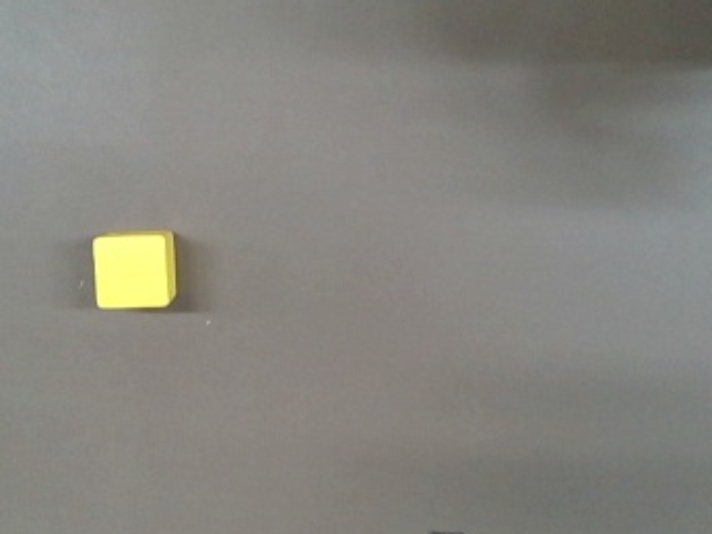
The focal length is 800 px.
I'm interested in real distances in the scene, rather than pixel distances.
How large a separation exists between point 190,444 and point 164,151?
0.22 m

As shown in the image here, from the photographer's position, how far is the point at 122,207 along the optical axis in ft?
1.88

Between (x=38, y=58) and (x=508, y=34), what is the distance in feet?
1.12

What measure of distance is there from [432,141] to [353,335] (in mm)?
154

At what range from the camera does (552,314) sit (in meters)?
0.62

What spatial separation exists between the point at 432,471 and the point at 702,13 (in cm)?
38.6

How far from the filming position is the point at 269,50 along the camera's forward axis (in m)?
0.57

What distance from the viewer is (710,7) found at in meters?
0.60

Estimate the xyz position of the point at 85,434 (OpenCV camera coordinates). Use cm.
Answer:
(-20.7, 12.8, 59.0)

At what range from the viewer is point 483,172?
59.8 centimetres

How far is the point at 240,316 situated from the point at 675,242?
12.80 inches

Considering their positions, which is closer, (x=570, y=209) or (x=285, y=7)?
(x=285, y=7)

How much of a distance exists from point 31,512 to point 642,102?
0.55m

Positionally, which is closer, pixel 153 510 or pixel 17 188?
pixel 17 188

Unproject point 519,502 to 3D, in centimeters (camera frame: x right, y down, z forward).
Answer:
(12.2, 18.0, 63.0)

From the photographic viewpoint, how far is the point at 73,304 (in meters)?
0.58

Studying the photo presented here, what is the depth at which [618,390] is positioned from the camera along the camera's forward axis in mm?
628

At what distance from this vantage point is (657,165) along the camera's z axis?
2.004ft

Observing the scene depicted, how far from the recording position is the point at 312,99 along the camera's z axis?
1.901 ft

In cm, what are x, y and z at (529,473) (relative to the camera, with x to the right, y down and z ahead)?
(13.0, 15.7, 62.8)

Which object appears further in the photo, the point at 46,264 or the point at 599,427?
the point at 599,427
